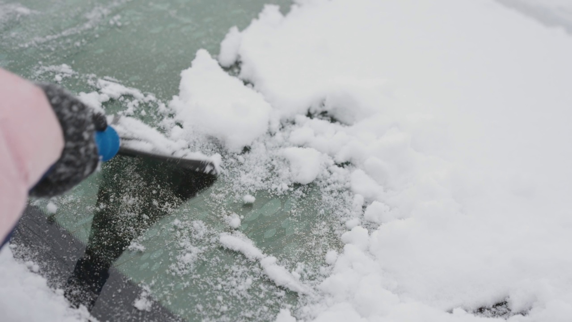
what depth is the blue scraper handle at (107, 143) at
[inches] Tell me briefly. Looking through the camera, the blue scraper handle at (107, 143) is about 20.8 in away.
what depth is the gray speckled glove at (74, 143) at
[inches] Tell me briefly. Looking through the camera, the gray speckled glove at (74, 143) is about 16.9 in away.
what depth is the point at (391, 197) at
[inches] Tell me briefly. Looking through the camera, the point at (391, 197) is about 26.6 in away.
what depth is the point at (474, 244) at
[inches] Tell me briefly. Looking through the camera, the point at (474, 244) is about 24.9 in away.
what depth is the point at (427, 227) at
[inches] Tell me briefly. Looking through the camera, the point at (427, 227) is about 25.1 in away.
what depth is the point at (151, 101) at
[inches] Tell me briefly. Looking through the camera, the point at (151, 101) is about 30.6 in away.
